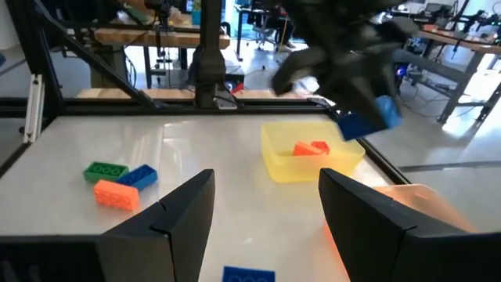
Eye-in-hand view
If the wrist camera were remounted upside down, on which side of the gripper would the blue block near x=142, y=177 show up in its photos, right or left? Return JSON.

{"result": "right"}

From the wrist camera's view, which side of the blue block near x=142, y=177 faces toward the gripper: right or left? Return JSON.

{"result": "right"}

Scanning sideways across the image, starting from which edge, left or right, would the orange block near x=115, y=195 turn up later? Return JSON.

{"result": "right"}

